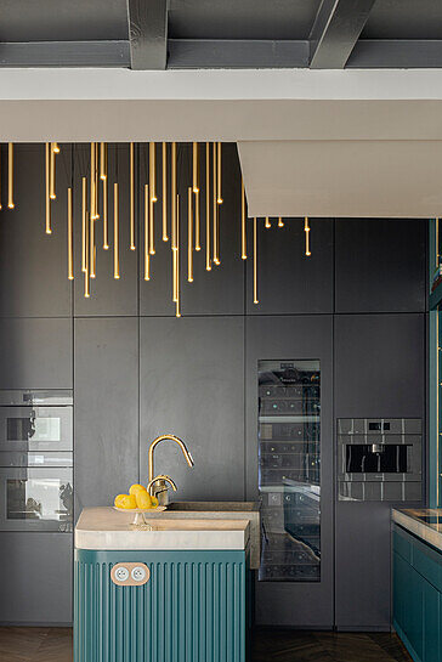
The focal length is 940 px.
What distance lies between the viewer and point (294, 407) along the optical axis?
7194 mm

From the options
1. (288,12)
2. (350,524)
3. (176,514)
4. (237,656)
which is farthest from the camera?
(350,524)

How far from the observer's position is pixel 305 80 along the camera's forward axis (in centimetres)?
313

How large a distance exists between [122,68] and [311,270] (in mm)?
4365

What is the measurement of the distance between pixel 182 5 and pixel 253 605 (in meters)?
3.79

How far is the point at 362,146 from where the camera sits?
385 centimetres

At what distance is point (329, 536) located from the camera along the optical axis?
7.08 meters

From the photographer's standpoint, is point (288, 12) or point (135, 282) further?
point (135, 282)

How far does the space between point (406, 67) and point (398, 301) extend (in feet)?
14.0

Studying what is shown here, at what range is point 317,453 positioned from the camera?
282 inches

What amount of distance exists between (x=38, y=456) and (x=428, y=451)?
2953 mm

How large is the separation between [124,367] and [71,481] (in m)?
0.97

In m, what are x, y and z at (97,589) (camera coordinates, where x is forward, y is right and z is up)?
(4.20, -0.56, -1.18)

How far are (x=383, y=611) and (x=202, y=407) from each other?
6.76 ft

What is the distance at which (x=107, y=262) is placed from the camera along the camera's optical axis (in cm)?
737

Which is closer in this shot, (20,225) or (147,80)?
(147,80)

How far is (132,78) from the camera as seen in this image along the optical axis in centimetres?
309

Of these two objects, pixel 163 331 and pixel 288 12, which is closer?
pixel 288 12

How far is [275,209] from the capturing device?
4874mm

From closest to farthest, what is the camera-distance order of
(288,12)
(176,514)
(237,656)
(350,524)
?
(288,12), (237,656), (176,514), (350,524)

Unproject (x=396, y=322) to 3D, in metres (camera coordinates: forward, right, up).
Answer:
(7.28, 1.31, 0.05)

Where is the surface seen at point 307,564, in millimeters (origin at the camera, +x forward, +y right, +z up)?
(7085, 663, -1771)

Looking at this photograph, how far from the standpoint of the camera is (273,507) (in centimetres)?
714
